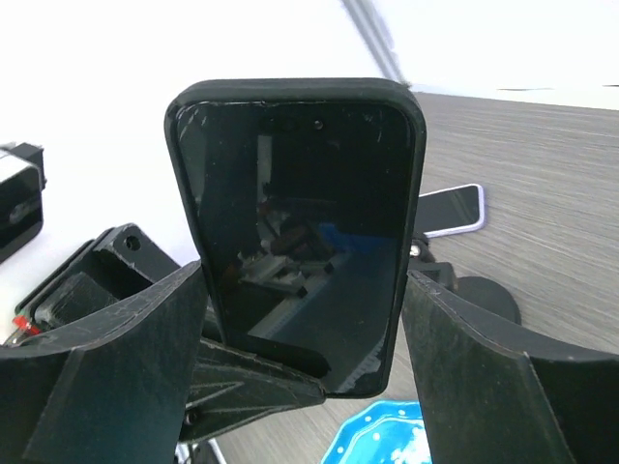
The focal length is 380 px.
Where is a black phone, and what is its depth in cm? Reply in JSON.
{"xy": [297, 171], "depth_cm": 10.7}
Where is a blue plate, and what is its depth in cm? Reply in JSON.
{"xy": [385, 434], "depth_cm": 43.0}
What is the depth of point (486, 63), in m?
0.637
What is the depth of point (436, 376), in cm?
10.7
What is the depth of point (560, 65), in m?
0.547
